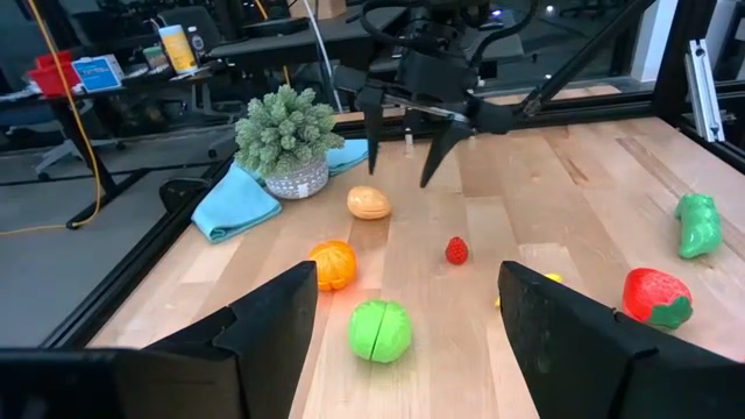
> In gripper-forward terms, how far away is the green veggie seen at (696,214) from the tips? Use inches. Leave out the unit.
9.2
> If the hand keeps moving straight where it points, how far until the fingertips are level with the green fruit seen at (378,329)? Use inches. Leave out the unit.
5.5
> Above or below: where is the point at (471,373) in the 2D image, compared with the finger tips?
below
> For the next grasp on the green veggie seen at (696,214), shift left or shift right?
right
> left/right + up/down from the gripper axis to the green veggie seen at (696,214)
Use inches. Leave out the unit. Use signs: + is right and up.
(11.5, -2.6)
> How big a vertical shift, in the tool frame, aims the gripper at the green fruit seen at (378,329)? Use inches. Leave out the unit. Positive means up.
-4.9
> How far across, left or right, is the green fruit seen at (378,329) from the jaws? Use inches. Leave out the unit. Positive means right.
-0.3
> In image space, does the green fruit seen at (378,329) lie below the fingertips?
yes
